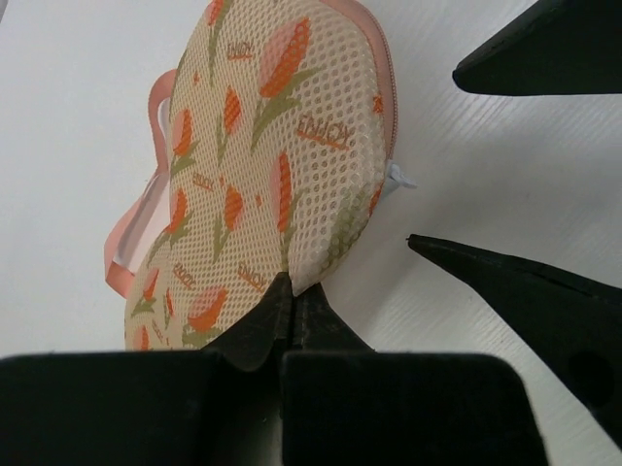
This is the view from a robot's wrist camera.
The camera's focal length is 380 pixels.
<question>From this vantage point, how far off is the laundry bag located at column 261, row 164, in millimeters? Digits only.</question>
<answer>146</answer>
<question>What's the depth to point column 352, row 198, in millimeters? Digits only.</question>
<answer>111</answer>
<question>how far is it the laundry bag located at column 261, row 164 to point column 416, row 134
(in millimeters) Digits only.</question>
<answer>113</answer>
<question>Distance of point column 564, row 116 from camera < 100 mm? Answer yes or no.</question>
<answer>No</answer>
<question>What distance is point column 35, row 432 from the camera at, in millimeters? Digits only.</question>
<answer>30</answer>
